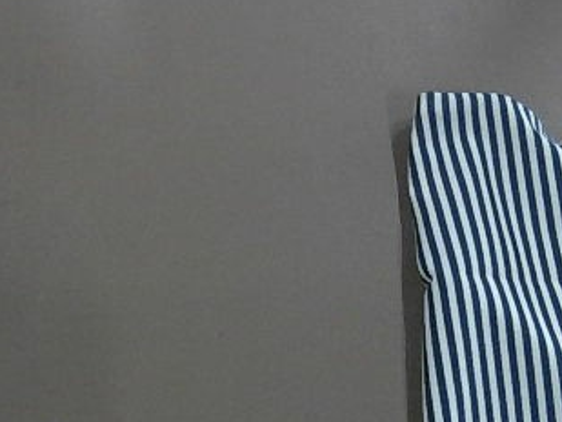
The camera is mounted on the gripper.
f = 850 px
How far does point (71, 339) lie from the point of view of this shot?
A. 32.4 cm B. 18.5 cm C. 56.7 cm D. 99.3 cm
A. 32.4 cm
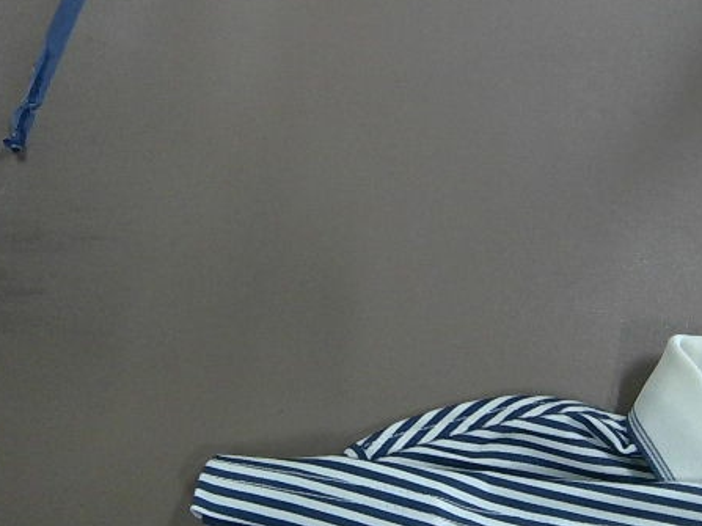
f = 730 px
How far does point (526, 170) lie from the point of view of this shot?
A. 18.5 cm B. 33.0 cm C. 59.1 cm
B. 33.0 cm
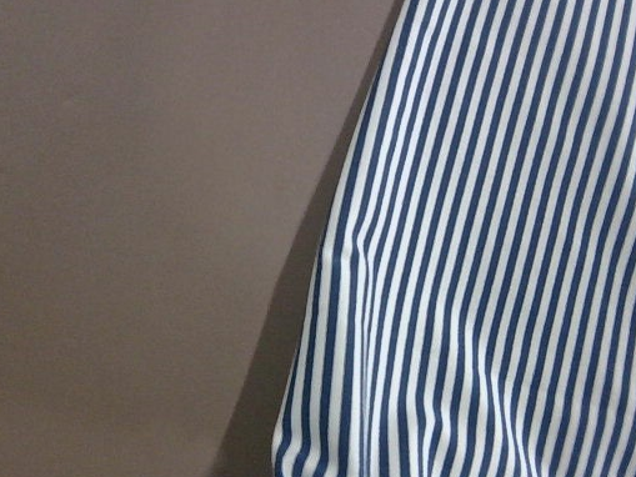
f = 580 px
How far does point (291, 204) lie from the point of view of this shot?
A. 13.4 cm B. 8.5 cm C. 20.9 cm
C. 20.9 cm
